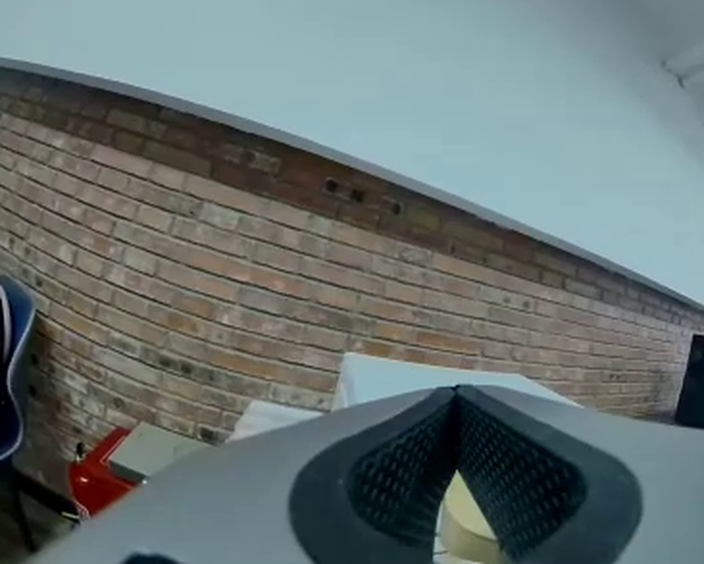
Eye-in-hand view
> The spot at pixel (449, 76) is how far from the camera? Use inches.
around 27.1in
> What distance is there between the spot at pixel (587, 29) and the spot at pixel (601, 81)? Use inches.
around 11.6in
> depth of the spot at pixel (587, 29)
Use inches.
around 28.2in
